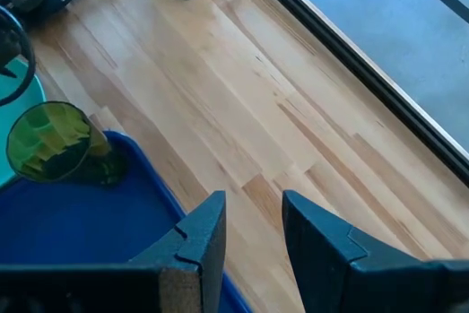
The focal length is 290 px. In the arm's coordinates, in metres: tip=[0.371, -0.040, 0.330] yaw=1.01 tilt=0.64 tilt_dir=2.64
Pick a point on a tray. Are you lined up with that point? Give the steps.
Tray: pixel (43, 223)
Spot straight below the gripper: (246, 228)
Error right in the picture ≈ -0.308 m
Error up in the picture ≈ 0.006 m
Picture right, in the arm's axes = (cos(yaw), sin(yaw)) = (cos(1.01), sin(1.01)) = (0.532, 0.847)
Picture up, in the arm's axes = (-sin(yaw), cos(yaw)) = (-0.847, 0.532)
Move = error right × picture right + error up × picture up = -0.308 × (0.532, 0.847) + 0.006 × (-0.847, 0.532) = (-0.169, -0.258) m
New position = tip + move = (0.371, -0.040) + (-0.169, -0.258) = (0.202, -0.298) m
Distance to move = √((-0.169)² + (-0.258)²) = 0.308 m
Lined up (within 0.02 m)? 0.308 ≥ 0.02, so no
